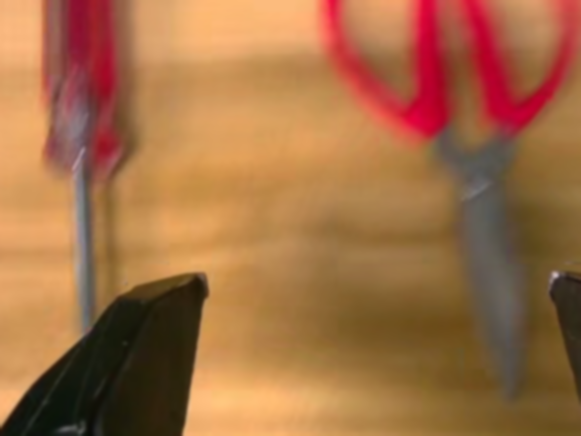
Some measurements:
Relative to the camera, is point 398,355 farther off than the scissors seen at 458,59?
no

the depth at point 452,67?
0.172m

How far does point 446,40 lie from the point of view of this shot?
0.175m

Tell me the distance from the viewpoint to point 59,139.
0.171m

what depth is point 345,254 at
0.158m

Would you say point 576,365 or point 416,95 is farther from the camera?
point 416,95

